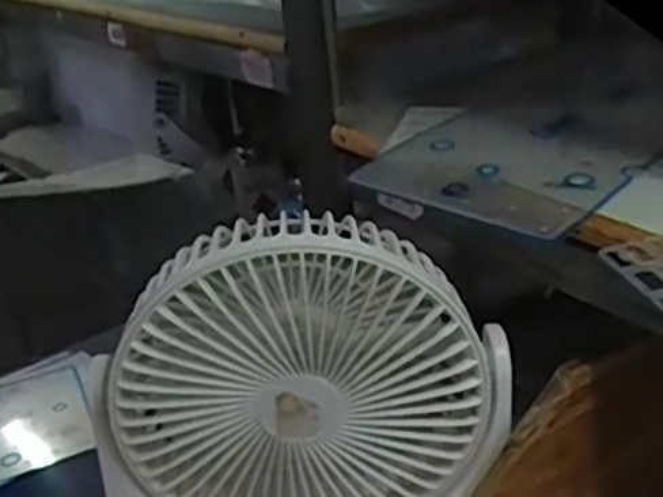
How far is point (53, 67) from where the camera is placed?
4.378 ft

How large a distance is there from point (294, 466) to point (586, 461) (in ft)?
0.449

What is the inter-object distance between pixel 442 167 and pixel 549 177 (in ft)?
0.156

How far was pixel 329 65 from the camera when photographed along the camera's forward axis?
1.498ft

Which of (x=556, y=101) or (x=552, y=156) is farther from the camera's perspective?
(x=556, y=101)

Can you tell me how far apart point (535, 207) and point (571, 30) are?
363 millimetres

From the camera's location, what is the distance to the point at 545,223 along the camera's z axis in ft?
1.062

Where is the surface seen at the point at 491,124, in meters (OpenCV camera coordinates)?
(0.082, -0.064, 0.423)

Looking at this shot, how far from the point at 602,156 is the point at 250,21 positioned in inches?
13.62

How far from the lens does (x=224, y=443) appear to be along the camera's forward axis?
370 millimetres

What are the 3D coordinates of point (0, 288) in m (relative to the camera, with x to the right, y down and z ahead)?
(-0.288, 0.035, 0.698)

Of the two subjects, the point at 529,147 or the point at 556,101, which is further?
the point at 556,101

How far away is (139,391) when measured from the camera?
0.351m

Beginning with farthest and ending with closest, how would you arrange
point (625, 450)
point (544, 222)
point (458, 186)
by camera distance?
point (625, 450)
point (458, 186)
point (544, 222)

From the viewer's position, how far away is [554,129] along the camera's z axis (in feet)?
1.322

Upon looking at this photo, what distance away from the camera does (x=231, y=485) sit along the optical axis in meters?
0.383

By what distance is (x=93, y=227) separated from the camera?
73.0cm

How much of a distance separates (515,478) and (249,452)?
0.391 ft

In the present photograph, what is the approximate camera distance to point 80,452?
48.0 centimetres

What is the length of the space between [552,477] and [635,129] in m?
0.167

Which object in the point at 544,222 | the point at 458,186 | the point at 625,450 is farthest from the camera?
the point at 625,450

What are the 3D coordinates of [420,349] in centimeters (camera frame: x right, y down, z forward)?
(4.7, 5.3, 42.8)
